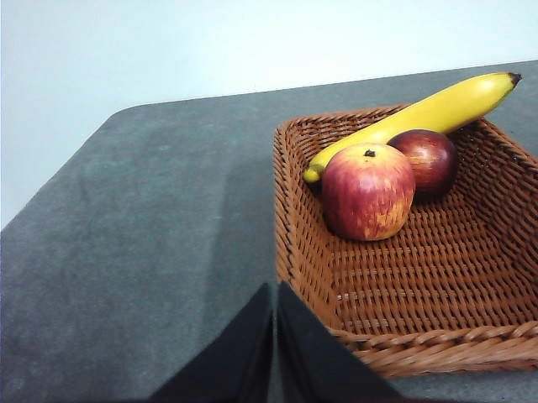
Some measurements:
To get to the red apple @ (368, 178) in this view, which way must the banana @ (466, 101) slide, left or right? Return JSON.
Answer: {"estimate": "left"}
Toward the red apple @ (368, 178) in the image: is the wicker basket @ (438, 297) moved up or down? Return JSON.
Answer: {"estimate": "up"}
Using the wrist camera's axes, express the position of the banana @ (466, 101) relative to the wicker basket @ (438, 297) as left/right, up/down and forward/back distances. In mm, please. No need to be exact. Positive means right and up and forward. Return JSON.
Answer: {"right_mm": 59, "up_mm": 151, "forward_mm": 82}
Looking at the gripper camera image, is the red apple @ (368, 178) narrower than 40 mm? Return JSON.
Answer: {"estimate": false}
